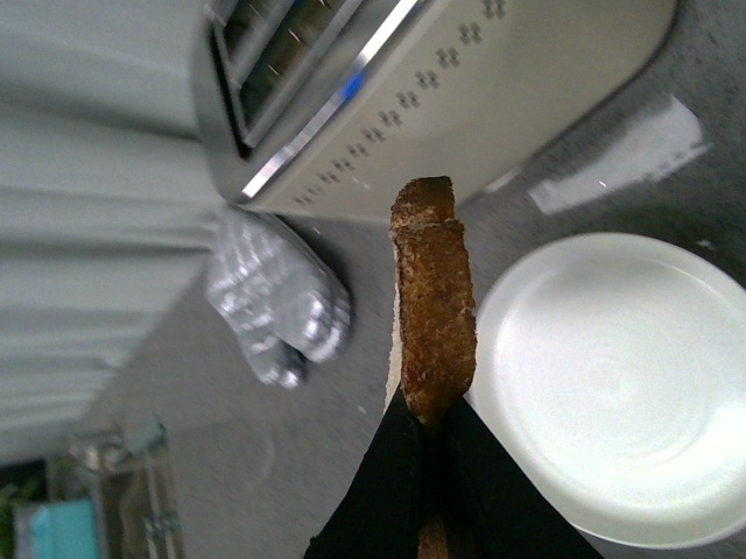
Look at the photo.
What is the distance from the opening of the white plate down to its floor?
Roughly 1.4 centimeters.
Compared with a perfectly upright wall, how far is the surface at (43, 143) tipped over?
Roughly 3 degrees.
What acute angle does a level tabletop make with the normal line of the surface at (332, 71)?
Roughly 85 degrees.
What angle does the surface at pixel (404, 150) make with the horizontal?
Roughly 89 degrees.
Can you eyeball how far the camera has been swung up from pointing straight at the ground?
Roughly 47 degrees.
